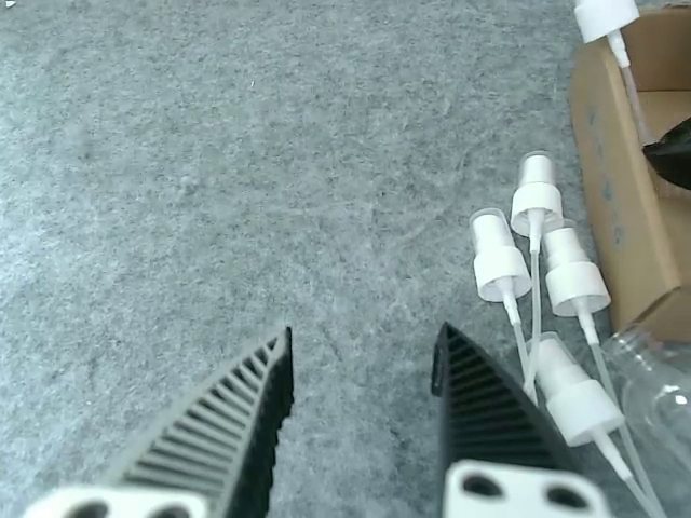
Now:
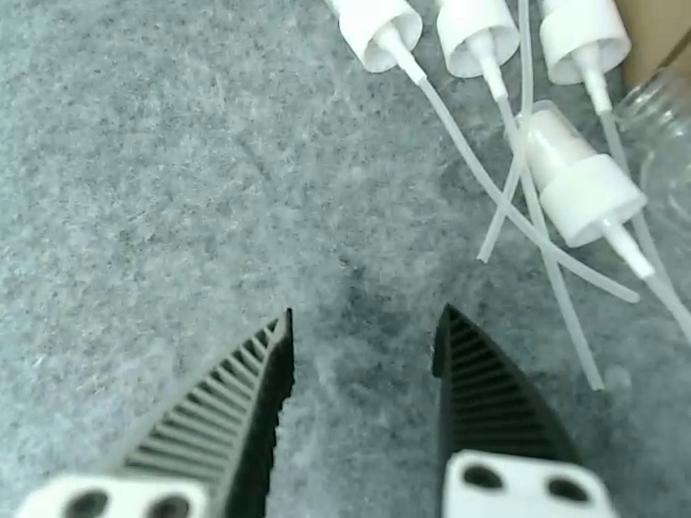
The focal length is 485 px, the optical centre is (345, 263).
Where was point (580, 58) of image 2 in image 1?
[575, 303]
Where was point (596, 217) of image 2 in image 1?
[589, 427]
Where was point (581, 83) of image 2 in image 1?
[577, 318]
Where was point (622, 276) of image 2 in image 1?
[608, 474]
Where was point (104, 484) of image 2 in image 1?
on the gripper
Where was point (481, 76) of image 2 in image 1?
[502, 303]
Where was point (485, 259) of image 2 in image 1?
hidden
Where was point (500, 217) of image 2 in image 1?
hidden
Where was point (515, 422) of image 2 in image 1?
on the gripper
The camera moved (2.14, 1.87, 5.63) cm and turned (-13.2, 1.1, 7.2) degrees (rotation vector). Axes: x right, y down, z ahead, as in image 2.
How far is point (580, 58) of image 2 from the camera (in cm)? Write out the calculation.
Match in image 1: (575, 303)
Lens distortion: small
Without the rotation = (575, 303) rotated by (13.2, -1.1, -7.2) degrees = (563, 162)
Shift in y = 162 - 58 = 104 px
Pixels from centre = 162 - 263 = -101 px
Depth = (focal length * move down - pixels from centre * move ahead) / shift = (485 * 1.87 - (-101) * 5.63) / 104 = (906.95 - (-568.63)) / 104 = 1475.58 / 104 = 14.2 cm
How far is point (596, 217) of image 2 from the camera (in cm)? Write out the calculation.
Match in image 1: (589, 427)
Lens distortion: small
Without the rotation = (589, 427) rotated by (13.2, -1.1, -7.2) degrees = (578, 280)
Shift in y = 280 - 217 = 63 px
Pixels from centre = 280 - 263 = 17 px
Depth = (focal length * move down - pixels from centre * move ahead) / shift = (485 * 1.87 - 17 * 5.63) / 63 = (906.95 - 95.71) / 63 = 811.24 / 63 = 12.9 cm
